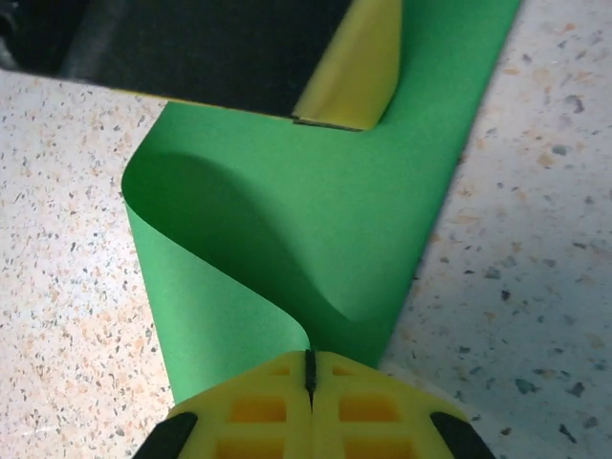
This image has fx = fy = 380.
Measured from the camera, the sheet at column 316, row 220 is 10.9 cm away.
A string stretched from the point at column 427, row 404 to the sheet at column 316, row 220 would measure 5.8 cm.
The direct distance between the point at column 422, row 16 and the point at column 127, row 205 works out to 11.0 cm.
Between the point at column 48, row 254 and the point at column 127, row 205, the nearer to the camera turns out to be the point at column 127, row 205.
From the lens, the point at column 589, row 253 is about 8.1 cm away.
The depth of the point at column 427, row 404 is 6.5 cm.
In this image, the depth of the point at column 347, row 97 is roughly 7.6 cm.
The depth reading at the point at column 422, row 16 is 9.7 cm.
